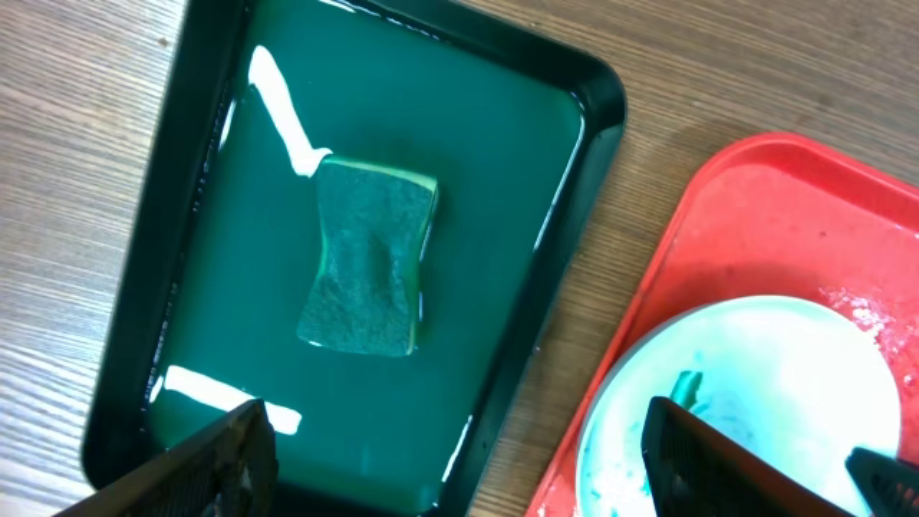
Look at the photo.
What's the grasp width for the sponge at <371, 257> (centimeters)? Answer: The sponge at <371, 257>: about 4.7 cm.
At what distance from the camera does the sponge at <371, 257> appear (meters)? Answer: Roughly 0.221 m.
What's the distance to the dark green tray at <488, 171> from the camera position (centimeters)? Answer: Maybe 23.9 cm.
